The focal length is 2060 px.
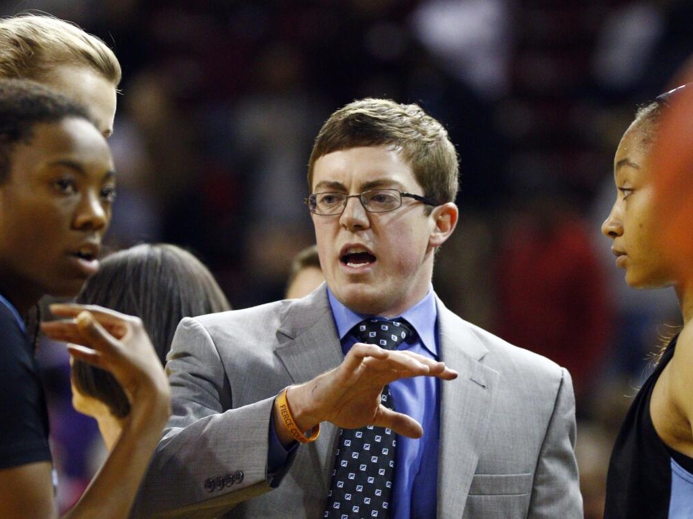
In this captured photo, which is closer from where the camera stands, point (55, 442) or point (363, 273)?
point (363, 273)

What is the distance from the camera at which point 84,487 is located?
11.2 metres

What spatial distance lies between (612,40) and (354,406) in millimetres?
11975

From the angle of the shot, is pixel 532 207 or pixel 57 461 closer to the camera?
pixel 57 461

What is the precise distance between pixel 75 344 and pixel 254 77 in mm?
12353

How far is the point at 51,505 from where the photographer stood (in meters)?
3.52

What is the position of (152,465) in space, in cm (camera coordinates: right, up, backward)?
(-52, -55, -544)

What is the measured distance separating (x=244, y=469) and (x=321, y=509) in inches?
20.7

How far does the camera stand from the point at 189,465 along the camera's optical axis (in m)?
5.35

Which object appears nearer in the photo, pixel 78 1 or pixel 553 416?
pixel 553 416

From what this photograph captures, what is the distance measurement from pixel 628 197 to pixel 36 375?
2353 millimetres

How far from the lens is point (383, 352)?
15.2 feet

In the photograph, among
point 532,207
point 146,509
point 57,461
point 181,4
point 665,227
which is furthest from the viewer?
point 181,4

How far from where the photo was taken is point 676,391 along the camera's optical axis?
477cm

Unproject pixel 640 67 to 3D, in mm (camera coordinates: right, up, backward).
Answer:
(2241, 1467, -15686)

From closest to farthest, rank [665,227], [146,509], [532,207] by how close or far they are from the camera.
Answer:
[665,227], [146,509], [532,207]

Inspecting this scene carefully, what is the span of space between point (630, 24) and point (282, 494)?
36.5 ft

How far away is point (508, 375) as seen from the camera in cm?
630

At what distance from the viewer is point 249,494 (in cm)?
518

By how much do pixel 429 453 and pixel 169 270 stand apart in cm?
141

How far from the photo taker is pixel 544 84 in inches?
670

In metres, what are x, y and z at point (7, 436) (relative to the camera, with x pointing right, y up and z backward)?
(-0.57, -0.30, -3.43)

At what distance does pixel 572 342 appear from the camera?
14.0 m
